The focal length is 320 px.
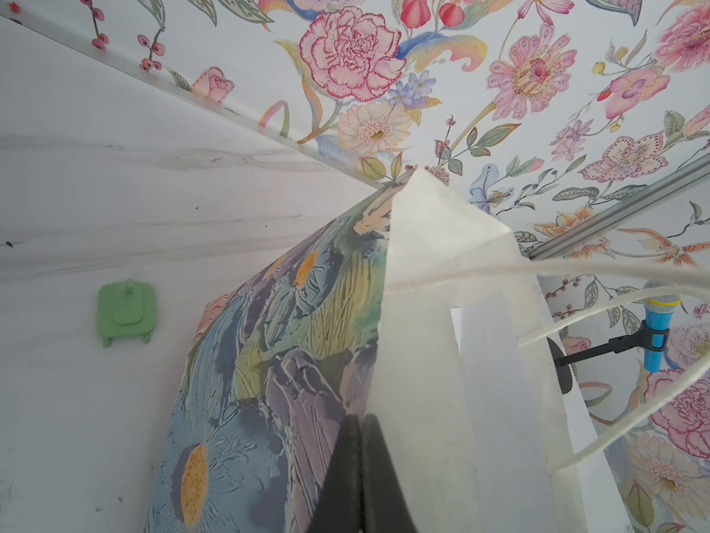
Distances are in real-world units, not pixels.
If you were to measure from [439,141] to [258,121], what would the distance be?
34.0 centimetres

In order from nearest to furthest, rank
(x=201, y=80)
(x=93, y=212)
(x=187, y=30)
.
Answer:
(x=93, y=212) < (x=187, y=30) < (x=201, y=80)

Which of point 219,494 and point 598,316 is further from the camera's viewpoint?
point 598,316

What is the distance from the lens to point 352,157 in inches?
24.74

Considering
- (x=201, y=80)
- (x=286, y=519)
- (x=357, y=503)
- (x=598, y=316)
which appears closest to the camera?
(x=357, y=503)

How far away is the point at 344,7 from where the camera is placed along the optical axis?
42.4 centimetres

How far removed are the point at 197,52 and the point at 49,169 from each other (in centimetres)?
24.7

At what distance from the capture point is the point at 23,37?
36.5cm

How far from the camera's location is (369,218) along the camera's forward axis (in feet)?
0.434

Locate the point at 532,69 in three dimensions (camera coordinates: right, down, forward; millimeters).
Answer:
(296, -307, 515)

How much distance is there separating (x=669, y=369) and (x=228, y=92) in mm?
1009

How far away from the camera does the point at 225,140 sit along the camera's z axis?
1.541 ft

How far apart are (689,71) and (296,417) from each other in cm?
81.1

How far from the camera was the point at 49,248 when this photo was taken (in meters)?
0.299

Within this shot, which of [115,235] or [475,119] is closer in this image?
[115,235]

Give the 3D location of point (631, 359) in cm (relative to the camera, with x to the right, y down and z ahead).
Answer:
(64.2, 20.0, 73.8)

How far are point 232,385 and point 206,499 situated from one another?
0.047 m

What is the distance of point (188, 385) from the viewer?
0.216 meters

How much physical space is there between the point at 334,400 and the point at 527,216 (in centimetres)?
88.4

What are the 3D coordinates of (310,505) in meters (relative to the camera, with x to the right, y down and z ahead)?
(-0.013, 0.067, 0.099)

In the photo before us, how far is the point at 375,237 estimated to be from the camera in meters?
0.121

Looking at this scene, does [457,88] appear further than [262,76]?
Yes

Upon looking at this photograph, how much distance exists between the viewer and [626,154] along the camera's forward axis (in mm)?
673
